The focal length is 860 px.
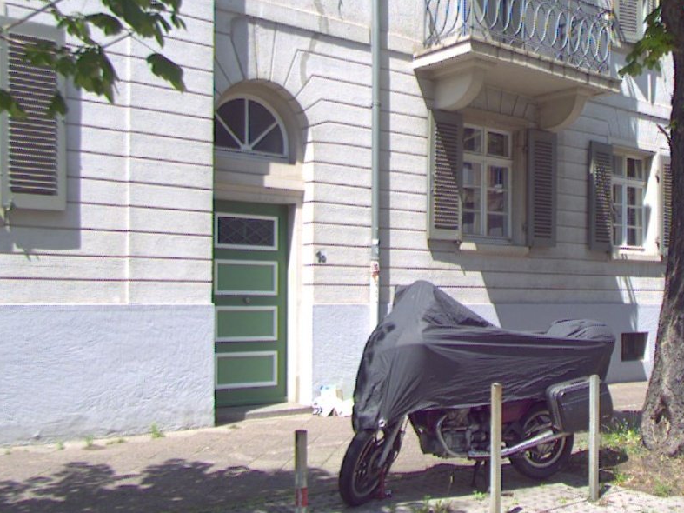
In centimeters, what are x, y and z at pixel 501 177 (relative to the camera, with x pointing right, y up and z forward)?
(240, 114, 1285)

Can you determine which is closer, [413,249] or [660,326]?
[660,326]

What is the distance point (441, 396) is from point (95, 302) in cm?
400

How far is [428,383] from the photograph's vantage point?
234 inches

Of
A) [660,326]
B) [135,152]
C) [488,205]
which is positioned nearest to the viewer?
[660,326]

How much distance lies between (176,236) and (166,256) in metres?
0.22

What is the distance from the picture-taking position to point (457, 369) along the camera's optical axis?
591 centimetres

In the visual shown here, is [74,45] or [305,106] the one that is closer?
[74,45]

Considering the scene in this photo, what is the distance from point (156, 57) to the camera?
406 centimetres

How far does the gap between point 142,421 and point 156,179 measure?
233cm

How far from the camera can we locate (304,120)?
10.4m

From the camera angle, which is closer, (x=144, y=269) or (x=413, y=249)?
(x=144, y=269)

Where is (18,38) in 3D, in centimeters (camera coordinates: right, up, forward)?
(-143, 93, 405)

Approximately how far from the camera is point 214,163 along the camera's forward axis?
32.3 feet

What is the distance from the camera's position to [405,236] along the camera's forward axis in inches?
438

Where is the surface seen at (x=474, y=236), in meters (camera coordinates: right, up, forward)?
(1.87, 0.27, 12.03)

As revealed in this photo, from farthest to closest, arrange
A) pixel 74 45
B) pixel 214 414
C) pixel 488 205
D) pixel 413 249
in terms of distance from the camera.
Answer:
pixel 488 205, pixel 413 249, pixel 214 414, pixel 74 45

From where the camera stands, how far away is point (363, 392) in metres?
6.04

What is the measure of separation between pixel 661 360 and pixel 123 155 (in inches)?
215

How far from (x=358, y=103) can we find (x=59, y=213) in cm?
396

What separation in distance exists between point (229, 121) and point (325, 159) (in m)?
2.21

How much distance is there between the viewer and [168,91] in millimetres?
9073

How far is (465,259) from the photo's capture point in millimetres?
11719
